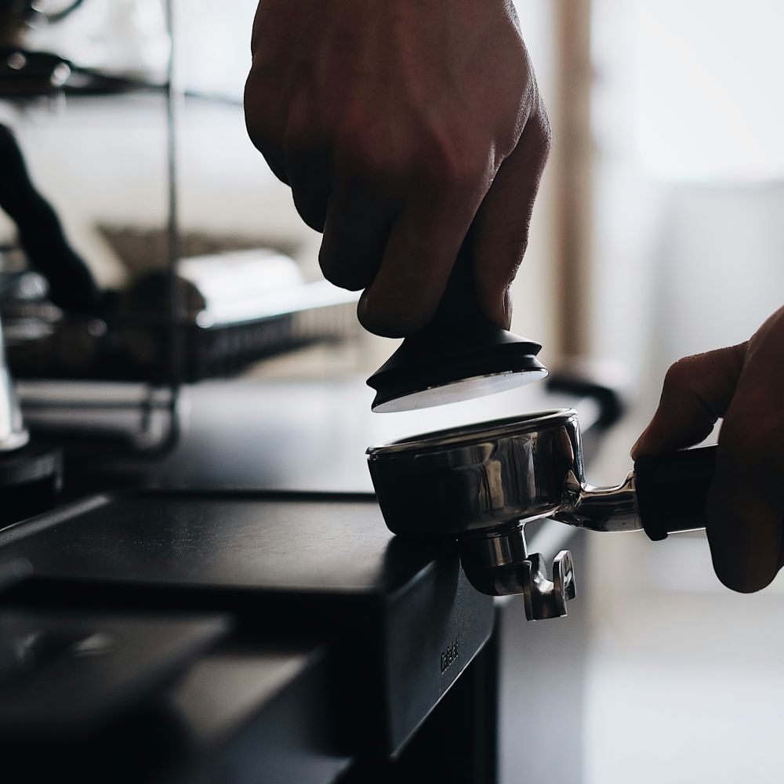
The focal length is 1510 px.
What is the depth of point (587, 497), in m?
0.506
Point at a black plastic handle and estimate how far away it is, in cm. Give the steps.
Position in the image: (673, 490)
Edge pixels: (648, 535), (699, 447)
Span in pixels = √((699 - 648)² + (535 - 447)²) = 102 px
Real span ≈ 3.4 cm
Depth = focal length × real span / span in pixels = 1510 × 3.4 / 102 = 50.3 cm
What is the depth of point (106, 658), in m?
0.367
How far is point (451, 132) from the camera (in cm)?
48.5
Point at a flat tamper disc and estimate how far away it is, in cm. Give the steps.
Position in the image: (454, 369)
Edge pixels: (369, 385), (540, 349)
Span in pixels = √((540 - 369)² + (385 - 349)²) = 175 px
Real span ≈ 5.7 cm
Depth = focal length × real span / span in pixels = 1510 × 5.7 / 175 = 49.2 cm
